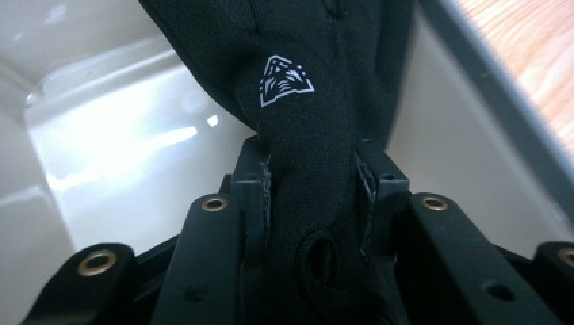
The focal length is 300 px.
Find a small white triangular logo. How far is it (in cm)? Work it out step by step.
Pixel: (284, 81)
Edges: (261, 83), (303, 70)
Size in the image = √((303 - 261)² + (83 - 70)²) = 44 px
Real size ≈ 1.4 cm
Distance = focal length × real size / size in the image = 300 × 1.4 / 44 = 9.5 cm
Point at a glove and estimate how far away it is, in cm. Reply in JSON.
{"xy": [312, 136], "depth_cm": 8.7}
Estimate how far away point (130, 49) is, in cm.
18.5
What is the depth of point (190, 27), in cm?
9.8
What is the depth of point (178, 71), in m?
0.187
